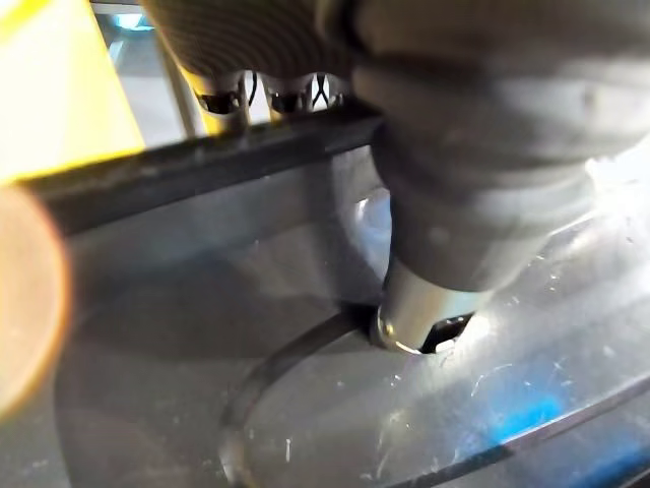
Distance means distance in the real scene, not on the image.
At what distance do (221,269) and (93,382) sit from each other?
0.049 meters

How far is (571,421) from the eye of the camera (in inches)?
5.04

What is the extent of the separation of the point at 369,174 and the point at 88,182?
8.0cm

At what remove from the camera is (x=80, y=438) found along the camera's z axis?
85mm

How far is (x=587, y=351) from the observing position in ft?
0.420

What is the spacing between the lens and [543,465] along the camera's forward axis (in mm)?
126

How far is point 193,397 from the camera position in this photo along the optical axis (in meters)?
0.092

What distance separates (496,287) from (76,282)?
0.358ft

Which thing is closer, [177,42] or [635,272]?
[177,42]

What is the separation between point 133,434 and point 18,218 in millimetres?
64

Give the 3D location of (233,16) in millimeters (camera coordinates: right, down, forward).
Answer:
(-22, -50, 65)

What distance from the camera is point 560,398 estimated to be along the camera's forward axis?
127 millimetres

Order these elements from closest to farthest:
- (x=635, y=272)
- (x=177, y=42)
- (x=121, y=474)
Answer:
(x=177, y=42) → (x=121, y=474) → (x=635, y=272)

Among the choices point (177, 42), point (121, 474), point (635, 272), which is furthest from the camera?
point (635, 272)

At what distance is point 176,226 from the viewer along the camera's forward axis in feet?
0.319

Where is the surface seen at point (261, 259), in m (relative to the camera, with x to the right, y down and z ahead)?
(-0.028, 0.002, 0.117)

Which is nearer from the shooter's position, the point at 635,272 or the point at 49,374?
the point at 49,374

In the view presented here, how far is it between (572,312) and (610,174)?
67 mm

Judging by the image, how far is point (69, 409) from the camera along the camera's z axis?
0.279ft

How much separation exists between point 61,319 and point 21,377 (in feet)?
0.055

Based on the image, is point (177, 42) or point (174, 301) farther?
point (174, 301)

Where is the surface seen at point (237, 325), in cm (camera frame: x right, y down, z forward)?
(-3.3, 2.5, 10.4)

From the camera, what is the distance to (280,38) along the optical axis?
0.064 metres
